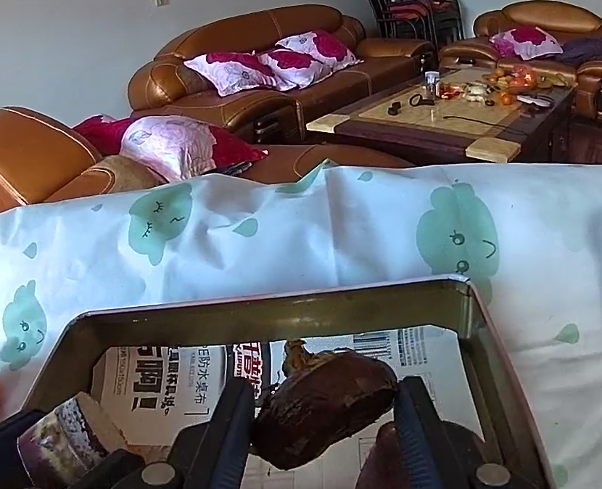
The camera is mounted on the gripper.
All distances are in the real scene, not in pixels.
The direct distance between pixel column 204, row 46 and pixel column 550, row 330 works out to 9 ft.
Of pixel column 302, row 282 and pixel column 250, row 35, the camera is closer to pixel column 302, row 282.
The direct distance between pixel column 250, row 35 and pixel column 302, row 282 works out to 9 ft.
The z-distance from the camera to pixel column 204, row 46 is 8 ft.
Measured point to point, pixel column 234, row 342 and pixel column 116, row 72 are 9 ft apart.
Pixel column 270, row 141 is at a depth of 7 ft.
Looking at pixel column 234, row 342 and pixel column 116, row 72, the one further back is pixel column 116, row 72.
